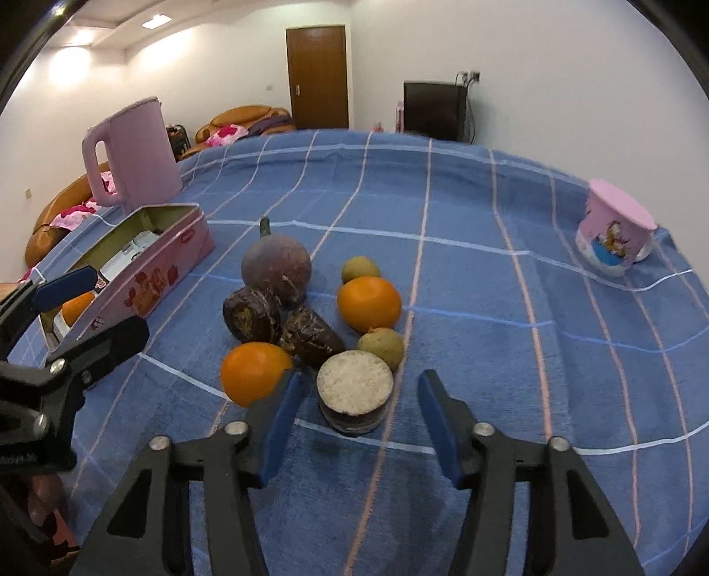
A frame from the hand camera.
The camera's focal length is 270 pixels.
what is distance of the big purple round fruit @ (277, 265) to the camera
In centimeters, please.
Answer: 15.9 centimetres.
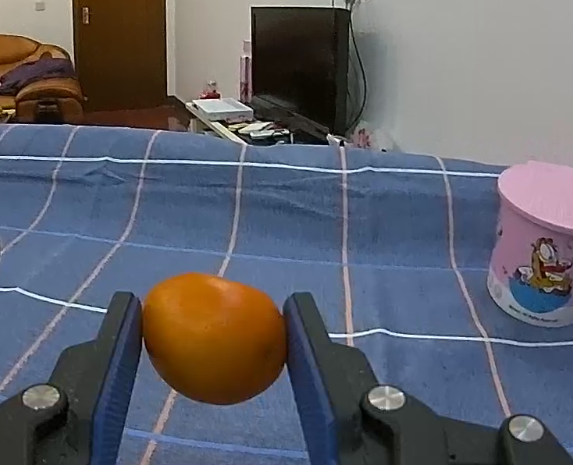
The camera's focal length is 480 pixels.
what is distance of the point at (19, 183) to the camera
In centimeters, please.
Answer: 41.6 centimetres.
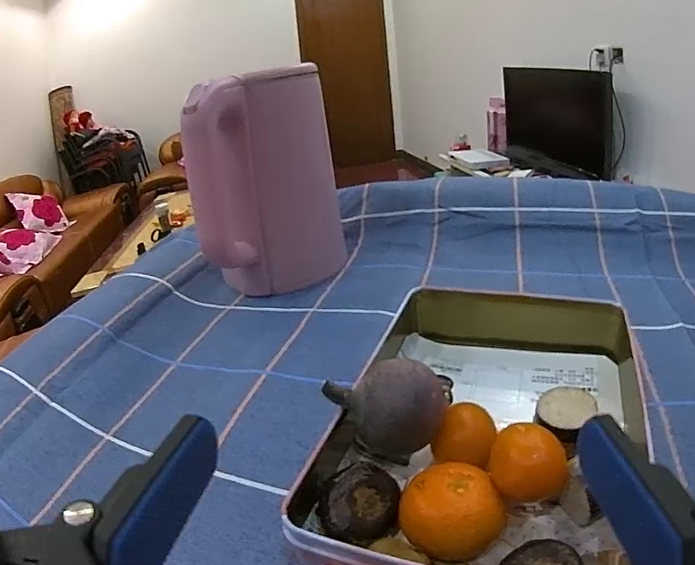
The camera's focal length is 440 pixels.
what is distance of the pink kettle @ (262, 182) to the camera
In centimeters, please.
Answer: 38.4 centimetres.
